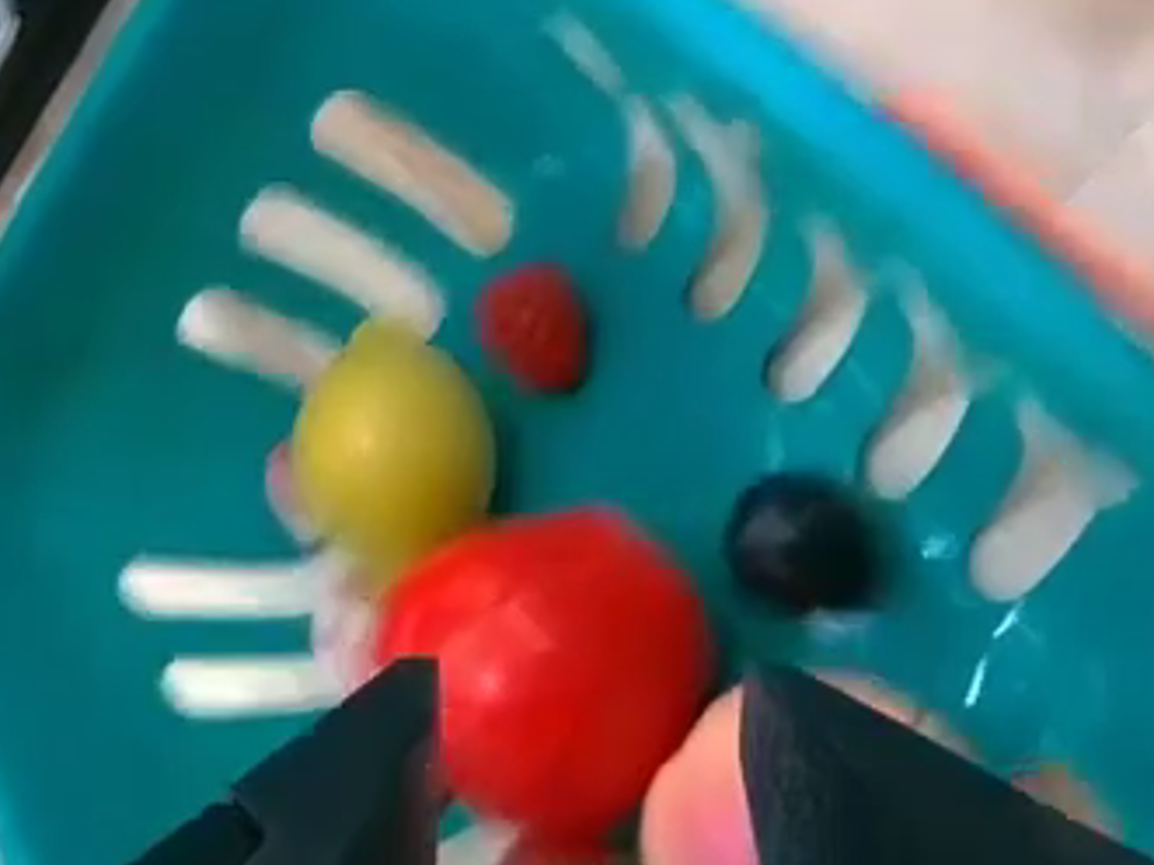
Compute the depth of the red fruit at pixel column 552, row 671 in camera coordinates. Somewhere near 19.4 centimeters.
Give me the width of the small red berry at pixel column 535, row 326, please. Around 2.4 centimeters across.
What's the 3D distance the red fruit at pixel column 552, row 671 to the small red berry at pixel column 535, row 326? About 8.0 centimeters, straight-line.
